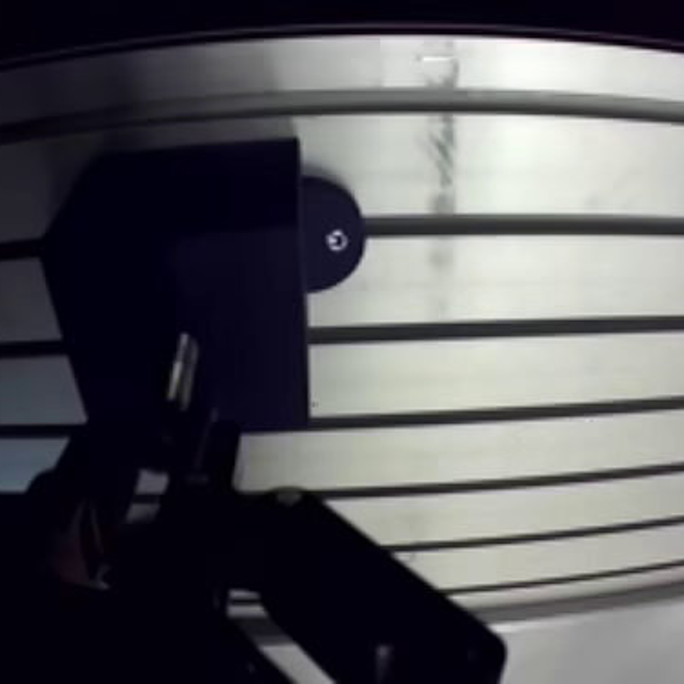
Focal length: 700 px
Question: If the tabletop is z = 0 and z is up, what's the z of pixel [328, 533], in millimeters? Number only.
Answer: 160

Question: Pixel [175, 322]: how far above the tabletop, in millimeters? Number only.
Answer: 72

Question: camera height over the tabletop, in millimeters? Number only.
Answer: 236

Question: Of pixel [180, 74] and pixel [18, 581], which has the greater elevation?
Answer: pixel [18, 581]

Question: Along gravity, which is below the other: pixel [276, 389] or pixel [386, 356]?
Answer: pixel [386, 356]

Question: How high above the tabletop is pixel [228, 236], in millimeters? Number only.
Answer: 72

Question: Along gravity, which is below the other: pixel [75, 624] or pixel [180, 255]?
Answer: pixel [180, 255]

